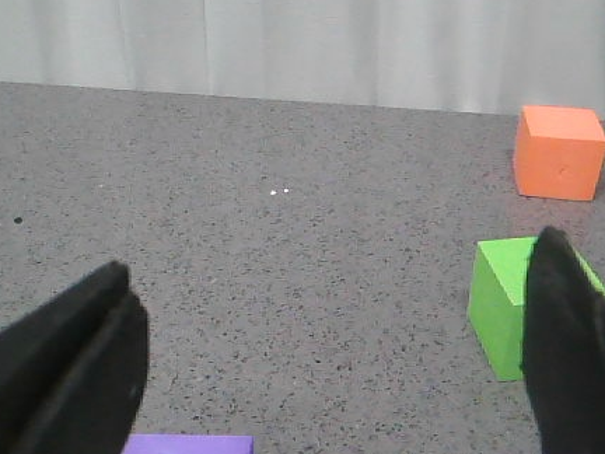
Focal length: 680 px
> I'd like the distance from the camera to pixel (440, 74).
70.6 centimetres
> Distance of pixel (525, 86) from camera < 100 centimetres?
Yes
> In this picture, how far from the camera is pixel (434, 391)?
42.0 centimetres
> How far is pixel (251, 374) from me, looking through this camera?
43.4 centimetres
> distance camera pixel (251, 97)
75.1 centimetres
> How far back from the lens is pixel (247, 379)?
43.2 centimetres
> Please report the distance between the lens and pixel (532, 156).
56.2 centimetres
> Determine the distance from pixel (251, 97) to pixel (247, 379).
39.6 centimetres
